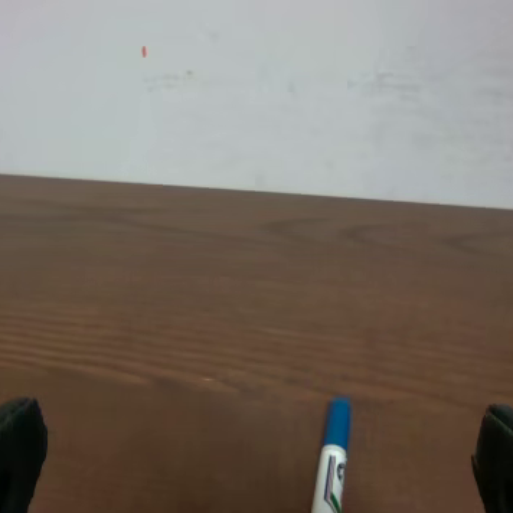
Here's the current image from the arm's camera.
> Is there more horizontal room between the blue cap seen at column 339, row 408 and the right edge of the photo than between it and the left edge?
no
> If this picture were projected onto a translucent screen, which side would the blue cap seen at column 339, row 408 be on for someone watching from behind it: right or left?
left
